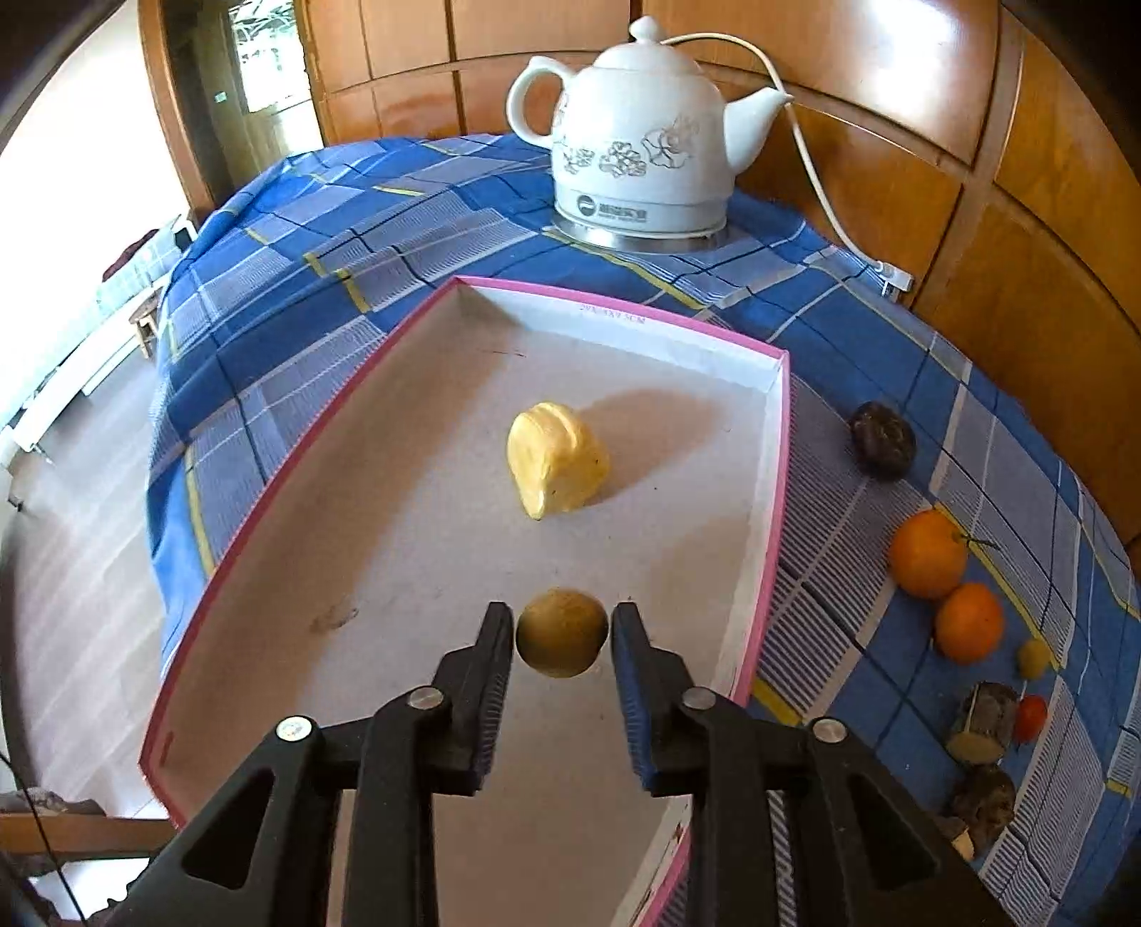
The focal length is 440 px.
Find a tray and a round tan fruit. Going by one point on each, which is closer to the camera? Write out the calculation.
Tray: at (370, 558), depth ≈ 16.7 cm
Round tan fruit: at (560, 635), depth ≈ 11.2 cm
Comparison: 11.2 < 16.7
Answer: round tan fruit
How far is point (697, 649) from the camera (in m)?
0.146
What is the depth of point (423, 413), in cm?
20.7
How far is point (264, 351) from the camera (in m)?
0.238
